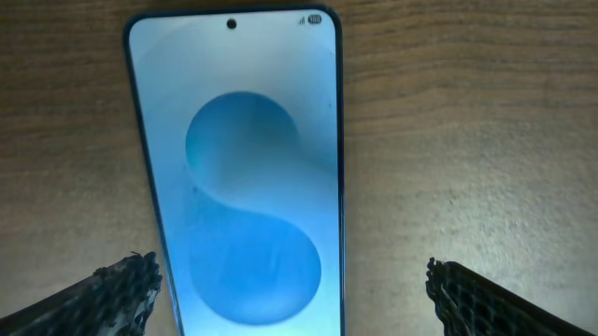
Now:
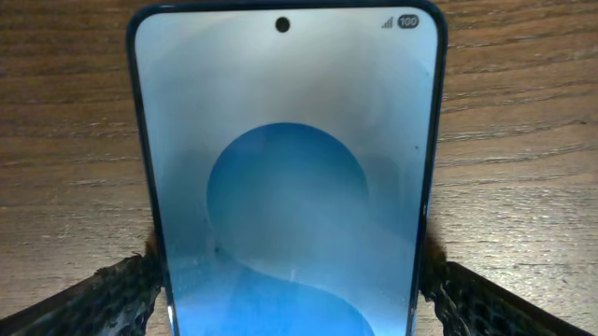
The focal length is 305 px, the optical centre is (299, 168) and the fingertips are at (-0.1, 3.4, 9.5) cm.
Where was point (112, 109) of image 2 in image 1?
[112, 90]
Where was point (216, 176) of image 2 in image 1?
[191, 135]
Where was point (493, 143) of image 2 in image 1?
[387, 103]
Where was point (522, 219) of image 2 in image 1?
[415, 158]
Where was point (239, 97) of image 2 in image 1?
[206, 75]
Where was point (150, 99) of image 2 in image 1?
[142, 82]
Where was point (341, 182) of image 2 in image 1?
[281, 133]
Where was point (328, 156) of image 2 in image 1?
[270, 115]
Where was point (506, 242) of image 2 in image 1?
[407, 176]
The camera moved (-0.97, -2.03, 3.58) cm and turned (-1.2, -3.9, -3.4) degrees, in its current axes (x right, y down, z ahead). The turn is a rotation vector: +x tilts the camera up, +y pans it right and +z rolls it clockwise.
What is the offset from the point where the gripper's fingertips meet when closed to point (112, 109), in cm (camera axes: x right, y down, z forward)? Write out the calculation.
Same point in image 1: (112, 90)
Lens distortion: small
Without the rotation = (112, 90) rotated by (1.2, 3.9, 3.4) degrees = (143, 76)
Parallax in y = 76 - 109 = -33 px
Pixels from centre = 76 - 168 = -92 px
Depth = (focal length · move down - pixels from centre · move ahead) / parallax = (305 · (-2.03) - (-92) · 3.58) / (-33) = (-619.15 - (-329.36)) / (-33) = -289.79 / (-33) = 8.8 cm
Right of the camera = (x - centre x) · depth / focal length = (112 - 299) · 8.8 / 305 = -5.4 cm
Down from the camera = (y - centre y) · depth / focal length = (109 - 168) · 8.8 / 305 = -1.7 cm
Offset = (right, down, depth) - fingertips = (-5.4, -1.7, 8.8) - (-0.1, 3.4, 9.5) = (-5.3, -5.1, -0.7) cm
If I closed now, would that point be between the fingertips? no
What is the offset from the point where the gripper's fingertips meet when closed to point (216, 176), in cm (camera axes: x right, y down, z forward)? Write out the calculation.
Same point in image 1: (191, 135)
Lens distortion: small
Without the rotation = (191, 135) rotated by (1.2, 3.9, 3.4) degrees = (216, 124)
Parallax in y = 124 - 176 = -52 px
Pixels from centre = 124 - 168 = -44 px
Depth = (focal length · move down - pixels from centre · move ahead) / parallax = (305 · (-2.03) - (-44) · 3.58) / (-52) = (-619.15 - (-157.52)) / (-52) = -461.63 / (-52) = 8.9 cm
Right of the camera = (x - centre x) · depth / focal length = (216 - 299) · 8.9 / 305 = -2.4 cm
Down from the camera = (y - centre y) · depth / focal length = (176 - 168) · 8.9 / 305 = 0.2 cm
Offset = (right, down, depth) - fingertips = (-2.4, 0.2, 8.9) - (-0.1, 3.4, 9.5) = (-2.3, -3.2, -0.6) cm
If I closed now, would that point be between the fingertips? no
